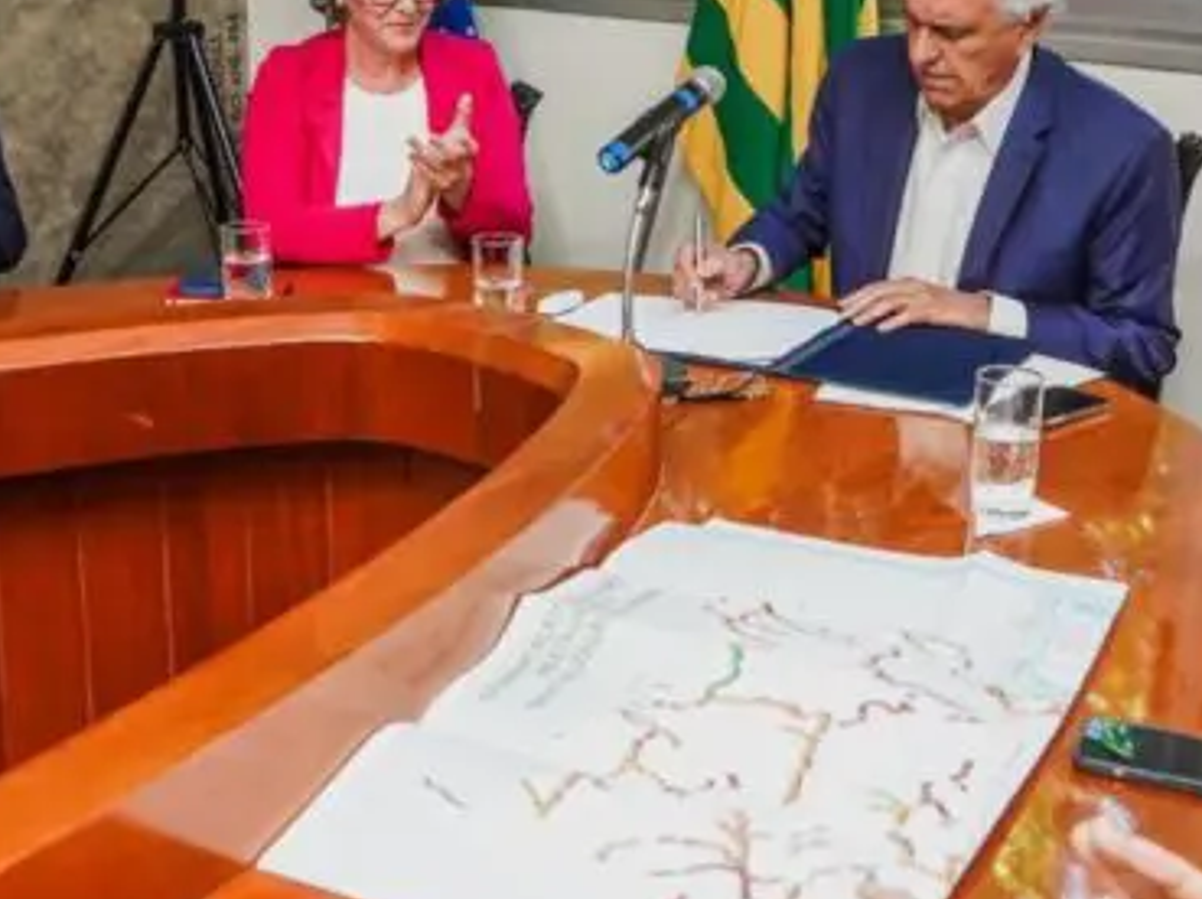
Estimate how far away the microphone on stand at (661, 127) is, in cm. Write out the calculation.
Edge pixels: (600, 169), (721, 72)
Actual size parallel to the image plane ~ 16.7 cm
Size in the image = sqrt((721 - 600)**2 + (169 - 72)**2) = 155 px
Focal length ~ 1780 px
Distance = focal length * actual size / size in the image = 1780 * 16.7 / 155 = 191.8 cm
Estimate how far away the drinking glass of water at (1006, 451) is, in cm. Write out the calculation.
Edge pixels: (1009, 366), (1001, 532)
Actual size parallel to the image plane ~ 14.8 cm
Size in the image = sqrt((1009 - 1001)**2 + (532 - 366)**2) = 166 px
Distance = focal length * actual size / size in the image = 1780 * 14.8 / 166 = 158.7 cm
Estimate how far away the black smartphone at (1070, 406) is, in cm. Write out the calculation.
Edge pixels: (1042, 406), (1105, 406)
Actual size parallel to the image plane ~ 6.9 cm
Size in the image = 1105 - 1042 = 63 px
Distance = focal length * actual size / size in the image = 1780 * 6.9 / 63 = 195.0 cm
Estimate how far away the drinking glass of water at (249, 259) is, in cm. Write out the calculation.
Edge pixels: (245, 219), (245, 299)
Actual size parallel to the image plane ~ 10.1 cm
Size in the image = 299 - 219 = 80 px
Distance = focal length * actual size / size in the image = 1780 * 10.1 / 80 = 224.7 cm
